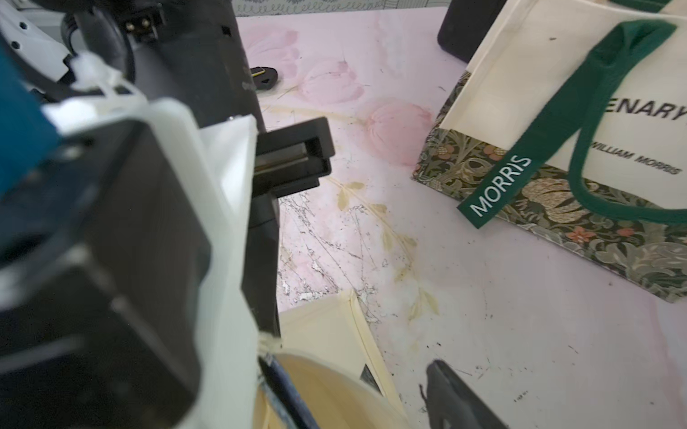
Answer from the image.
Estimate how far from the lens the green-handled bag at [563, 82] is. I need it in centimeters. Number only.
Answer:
28.2
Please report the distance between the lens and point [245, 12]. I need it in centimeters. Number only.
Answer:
56.4
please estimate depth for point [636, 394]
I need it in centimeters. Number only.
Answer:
37.8
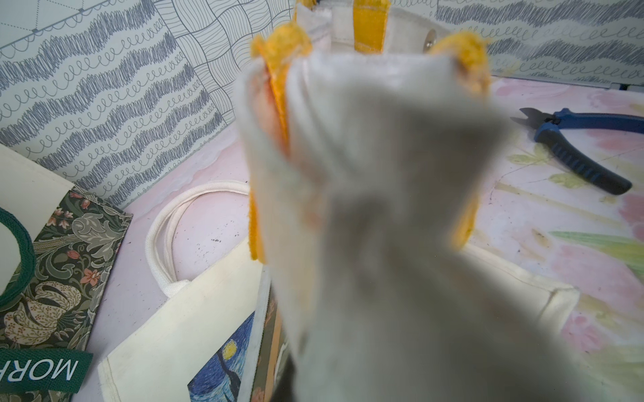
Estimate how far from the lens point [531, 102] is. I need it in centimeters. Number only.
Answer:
35.8
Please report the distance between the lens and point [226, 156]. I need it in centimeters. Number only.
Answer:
48.4
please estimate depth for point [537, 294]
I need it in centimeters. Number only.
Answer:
18.9
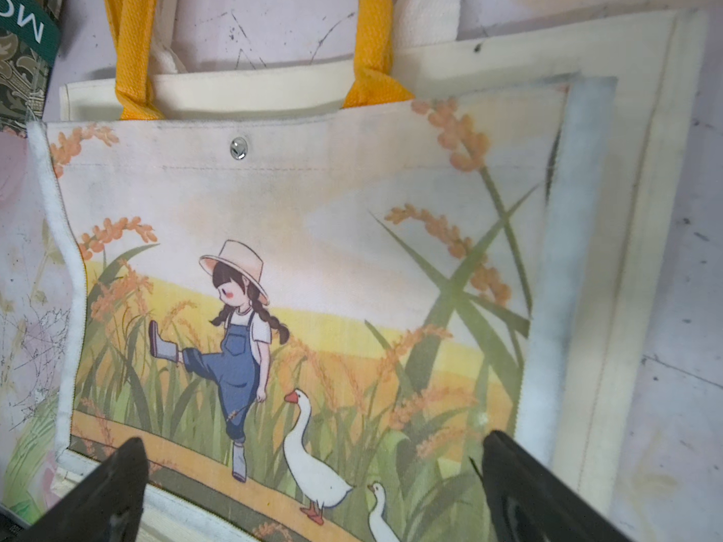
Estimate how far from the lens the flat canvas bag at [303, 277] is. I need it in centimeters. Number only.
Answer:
18.7
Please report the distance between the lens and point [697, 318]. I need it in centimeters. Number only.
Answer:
15.5
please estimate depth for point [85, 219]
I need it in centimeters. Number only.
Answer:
21.5
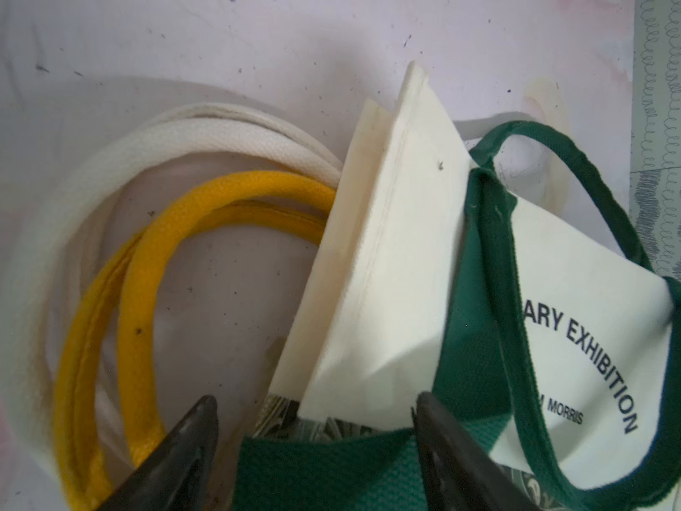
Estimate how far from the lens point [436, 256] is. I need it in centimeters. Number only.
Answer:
13.4
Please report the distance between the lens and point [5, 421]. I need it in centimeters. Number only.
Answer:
9.6
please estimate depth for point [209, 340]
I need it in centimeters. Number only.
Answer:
13.7
